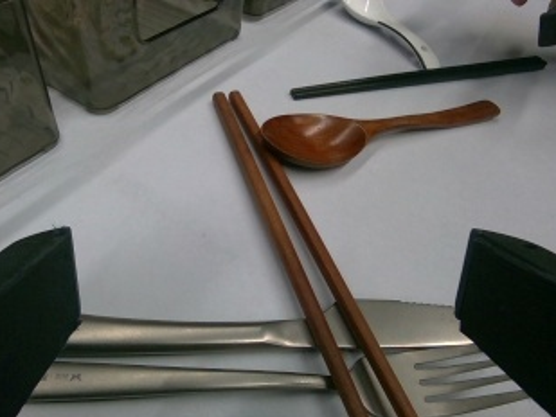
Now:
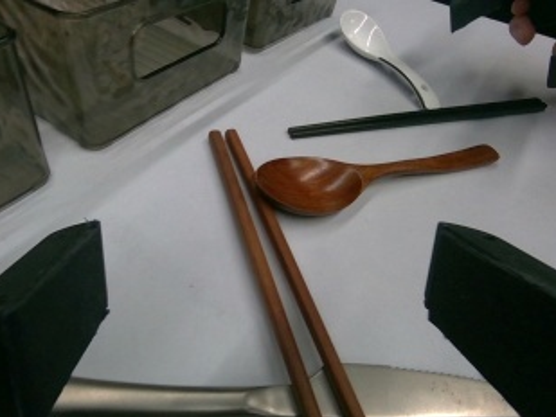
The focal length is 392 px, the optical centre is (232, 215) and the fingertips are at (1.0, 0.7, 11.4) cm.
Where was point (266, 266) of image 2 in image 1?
[276, 214]
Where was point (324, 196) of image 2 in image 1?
[329, 150]
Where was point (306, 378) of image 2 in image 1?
[320, 312]
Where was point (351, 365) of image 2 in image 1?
[362, 301]
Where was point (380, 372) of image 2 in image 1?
[391, 307]
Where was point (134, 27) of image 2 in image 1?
out of view
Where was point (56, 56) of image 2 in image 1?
[62, 18]
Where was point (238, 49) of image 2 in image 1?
[237, 17]
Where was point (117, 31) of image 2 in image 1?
out of view
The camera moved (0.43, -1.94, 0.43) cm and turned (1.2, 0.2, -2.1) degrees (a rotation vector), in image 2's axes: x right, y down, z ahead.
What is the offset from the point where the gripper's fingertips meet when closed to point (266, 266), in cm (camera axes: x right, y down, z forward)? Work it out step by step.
In image 1: (276, 214)
Lens distortion: small
With the camera's turn undone = (276, 214) rotated by (-1.2, -0.2, 2.1) degrees = (274, 224)
Disparity in y = 224 - 266 = -42 px
Pixels from centre = 224 - 215 = 9 px
Depth = (focal length · move down - pixels from centre · move ahead) / disparity = (392 · (-1.94) - 9 · 0.43) / (-42) = (-760.48 - 3.87) / (-42) = -764.35 / (-42) = 18.2 cm
Right of the camera = (x - centre x) · depth / focal length = (266 - 232) · 18.2 / 392 = 1.6 cm
Down from the camera = (y - centre y) · depth / focal length = (266 - 215) · 18.2 / 392 = 2.4 cm
Offset = (right, down, depth) - fingertips = (1.6, 2.4, 18.2) - (1.0, 0.7, 11.4) = (0.6, 1.7, 6.8) cm
Would closing now pinch that exact spot? no
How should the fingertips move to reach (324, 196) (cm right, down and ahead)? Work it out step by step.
In image 1: (329, 150)
Lens distortion: small
With the camera's turn undone = (329, 150) rotated by (-1.2, -0.2, 2.1) degrees = (329, 162)
Disparity in y = 162 - 196 = -34 px
Pixels from centre = 162 - 215 = -53 px
Depth = (focal length · move down - pixels from centre · move ahead) / disparity = (392 · (-1.94) - (-53) · 0.43) / (-34) = (-760.48 - (-22.79)) / (-34) = -737.69 / (-34) = 21.7 cm
Right of the camera = (x - centre x) · depth / focal length = (324 - 232) · 21.7 / 392 = 5.1 cm
Down from the camera = (y - centre y) · depth / focal length = (196 - 215) · 21.7 / 392 = -1.1 cm
Offset = (right, down, depth) - fingertips = (5.1, -1.1, 21.7) - (1.0, 0.7, 11.4) = (4.1, -1.8, 10.3) cm
Would closing now pinch that exact spot? no
